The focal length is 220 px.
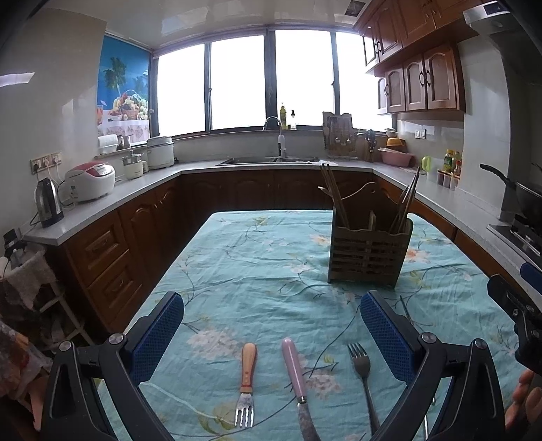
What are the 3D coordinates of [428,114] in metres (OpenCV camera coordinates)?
(1.144, -0.793, 1.126)

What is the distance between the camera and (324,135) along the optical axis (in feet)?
6.008

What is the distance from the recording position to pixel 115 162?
1.373m

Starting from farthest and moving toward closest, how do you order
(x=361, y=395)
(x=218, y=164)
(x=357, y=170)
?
(x=218, y=164) → (x=357, y=170) → (x=361, y=395)

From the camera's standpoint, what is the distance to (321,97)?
1.889 metres

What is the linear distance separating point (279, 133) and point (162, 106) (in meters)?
1.316

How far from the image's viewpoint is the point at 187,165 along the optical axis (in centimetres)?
183.6

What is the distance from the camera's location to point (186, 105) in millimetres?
1917

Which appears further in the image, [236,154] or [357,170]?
[236,154]

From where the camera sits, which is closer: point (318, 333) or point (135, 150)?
point (318, 333)

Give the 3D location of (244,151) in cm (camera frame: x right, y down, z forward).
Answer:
(-25.7, -67.6, 204.1)

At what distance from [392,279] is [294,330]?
22.9 cm

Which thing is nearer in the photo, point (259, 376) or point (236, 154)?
point (259, 376)

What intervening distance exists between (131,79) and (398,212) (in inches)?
90.55

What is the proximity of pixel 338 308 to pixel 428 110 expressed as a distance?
147.9 centimetres

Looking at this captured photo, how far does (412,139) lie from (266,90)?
59.01 inches

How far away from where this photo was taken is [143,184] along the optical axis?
1.238 m

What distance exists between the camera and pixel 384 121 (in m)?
1.950

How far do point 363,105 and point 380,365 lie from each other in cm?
233.1

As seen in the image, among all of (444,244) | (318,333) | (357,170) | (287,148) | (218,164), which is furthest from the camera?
(287,148)

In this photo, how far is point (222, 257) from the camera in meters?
0.512

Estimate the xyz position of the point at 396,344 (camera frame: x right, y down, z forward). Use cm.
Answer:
(5.0, 4.9, 6.6)

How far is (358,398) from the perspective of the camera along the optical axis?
0.613 feet
